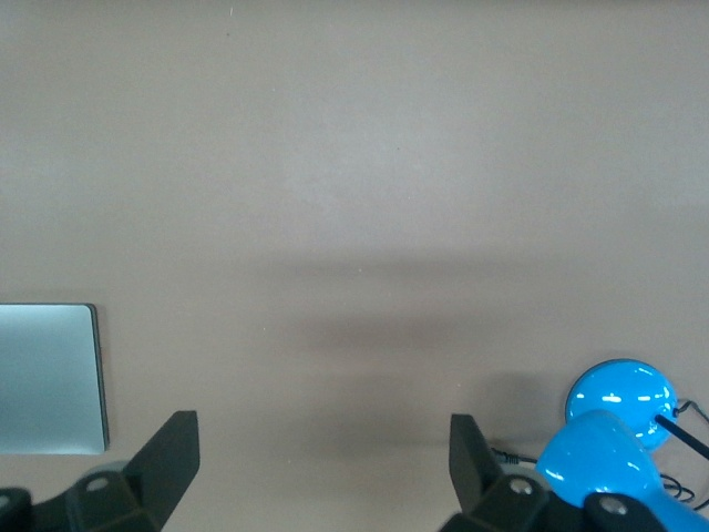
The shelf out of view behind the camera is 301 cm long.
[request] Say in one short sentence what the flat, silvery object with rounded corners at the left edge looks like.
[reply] It looks like a closed laptop or a similar flat device.
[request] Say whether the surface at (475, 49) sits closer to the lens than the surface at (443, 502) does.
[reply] yes
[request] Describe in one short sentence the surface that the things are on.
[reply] They are on a plain, smooth, greyish-beige surface.
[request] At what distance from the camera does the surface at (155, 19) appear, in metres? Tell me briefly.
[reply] The camera is 0.52 m from the surface at (155, 19).
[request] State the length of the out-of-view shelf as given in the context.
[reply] 301 cm
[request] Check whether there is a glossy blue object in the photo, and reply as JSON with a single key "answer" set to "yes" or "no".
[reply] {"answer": "yes"}
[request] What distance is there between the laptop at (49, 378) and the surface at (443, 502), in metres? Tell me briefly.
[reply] About 0.57 m apart.
